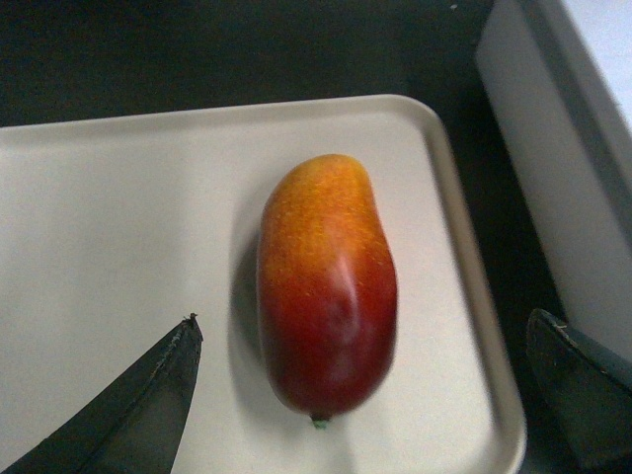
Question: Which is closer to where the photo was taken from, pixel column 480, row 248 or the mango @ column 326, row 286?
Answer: The mango @ column 326, row 286 is closer to the camera.

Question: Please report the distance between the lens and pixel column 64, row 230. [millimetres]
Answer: Roughly 221 millimetres.

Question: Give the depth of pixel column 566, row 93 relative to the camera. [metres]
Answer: Roughly 0.165 metres.

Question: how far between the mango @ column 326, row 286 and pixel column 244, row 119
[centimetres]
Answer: It comes to 14.8 centimetres.

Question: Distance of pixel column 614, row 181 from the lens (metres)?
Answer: Somewhere near 0.143 metres.

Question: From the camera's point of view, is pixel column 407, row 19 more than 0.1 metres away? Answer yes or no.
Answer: Yes

